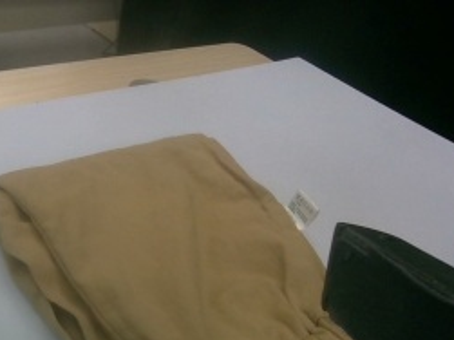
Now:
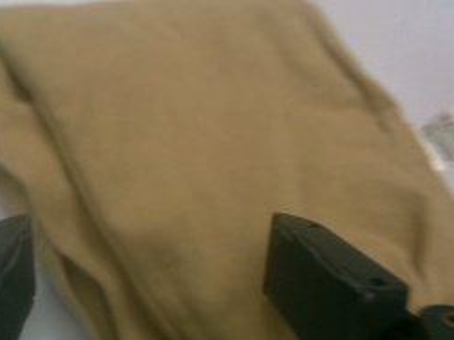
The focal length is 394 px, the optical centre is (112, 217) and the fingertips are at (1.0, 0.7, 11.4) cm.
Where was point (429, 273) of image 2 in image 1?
[289, 292]
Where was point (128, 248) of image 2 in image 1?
[88, 292]
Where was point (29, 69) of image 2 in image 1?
[27, 203]
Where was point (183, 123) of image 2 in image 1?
[121, 224]
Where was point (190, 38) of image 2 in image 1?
[126, 173]
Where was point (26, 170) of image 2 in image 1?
[27, 257]
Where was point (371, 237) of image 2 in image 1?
[255, 276]
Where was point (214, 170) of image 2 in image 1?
[141, 248]
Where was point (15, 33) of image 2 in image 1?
[18, 185]
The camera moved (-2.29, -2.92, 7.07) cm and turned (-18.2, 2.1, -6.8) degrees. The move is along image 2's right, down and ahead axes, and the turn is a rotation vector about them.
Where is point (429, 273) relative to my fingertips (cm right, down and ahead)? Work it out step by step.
Match in image 1: (289, 292)
Lens distortion: small
With the camera's turn undone = (289, 292) rotated by (18.2, -2.1, 6.8) degrees = (267, 185)
Parallax in x = 267 - 429 = -162 px
Pixels from centre = 267 - 112 = 155 px
Depth = (focal length × move right - pixels from centre × move ahead) / parallax = (394 × (-2.29) - 155 × 7.07) / (-162) = (-902.26 - 1095.85) / (-162) = -1998.11 / (-162) = 12.3 cm
Right of the camera = (x - centre x) × depth / focal length = (429 - 112) × 12.3 / 394 = 9.9 cm
Down from the camera = (y - centre y) × depth / focal length = (273 - 217) × 12.3 / 394 = 1.7 cm
From the fingertips = (right, down, depth) - fingertips = (9.9, 1.7, 12.3) - (1.0, 0.7, 11.4) = (8.9, 1.0, 0.9) cm
Between the fingers? no
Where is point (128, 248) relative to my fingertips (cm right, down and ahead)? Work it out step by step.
Match in image 1: (88, 292)
Lens distortion: small
With the camera's turn undone = (88, 292) rotated by (18.2, -2.1, 6.8) degrees = (72, 162)
Parallax in y = 162 - 248 = -86 px
Pixels from centre = 162 - 217 = -55 px
Depth = (focal length × move down - pixels from centre × move ahead) / parallax = (394 × (-2.92) - (-55) × 7.07) / (-86) = (-1150.48 - (-388.85)) / (-86) = -761.63 / (-86) = 8.9 cm
Right of the camera = (x - centre x) × depth / focal length = (128 - 112) × 8.9 / 394 = 0.4 cm
Down from the camera = (y - centre y) × depth / focal length = (248 - 217) × 8.9 / 394 = 0.7 cm
From the fingertips = (right, down, depth) - fingertips = (0.4, 0.7, 8.9) - (1.0, 0.7, 11.4) = (-0.6, 0.0, -2.5) cm
Between the fingers? yes
